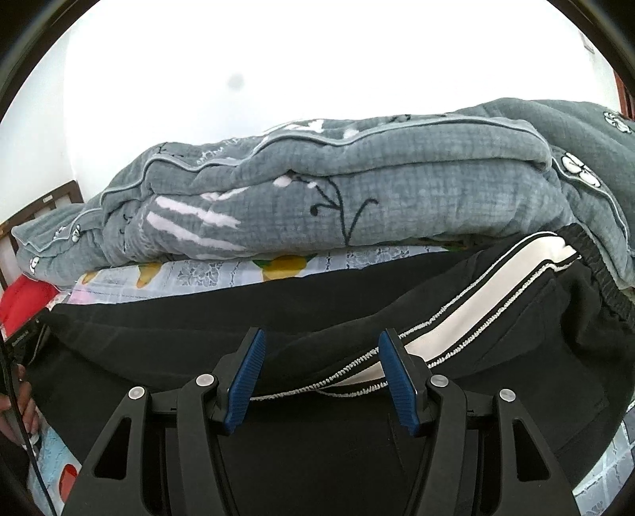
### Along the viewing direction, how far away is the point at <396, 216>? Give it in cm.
23.5

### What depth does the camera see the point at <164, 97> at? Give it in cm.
45.6

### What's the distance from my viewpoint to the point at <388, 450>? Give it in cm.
11.5

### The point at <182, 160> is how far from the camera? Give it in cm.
31.3

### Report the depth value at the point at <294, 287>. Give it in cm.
25.5

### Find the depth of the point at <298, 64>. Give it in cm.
40.0

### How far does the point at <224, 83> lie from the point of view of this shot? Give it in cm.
43.4

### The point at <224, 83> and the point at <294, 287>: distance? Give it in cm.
54.9

